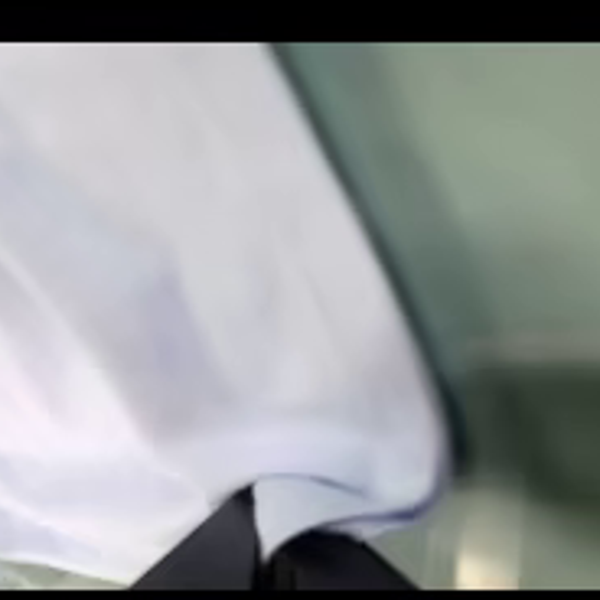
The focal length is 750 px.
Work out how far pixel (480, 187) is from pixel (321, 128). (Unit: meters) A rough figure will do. 0.03 m.
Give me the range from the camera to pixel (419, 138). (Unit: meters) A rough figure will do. 0.12 m.
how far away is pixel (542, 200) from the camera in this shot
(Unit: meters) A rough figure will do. 0.12 m.
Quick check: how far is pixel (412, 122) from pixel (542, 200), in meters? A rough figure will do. 0.02 m.
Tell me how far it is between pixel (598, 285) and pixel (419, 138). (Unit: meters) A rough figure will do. 0.04 m.
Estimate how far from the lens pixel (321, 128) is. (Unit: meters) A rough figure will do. 0.13 m.
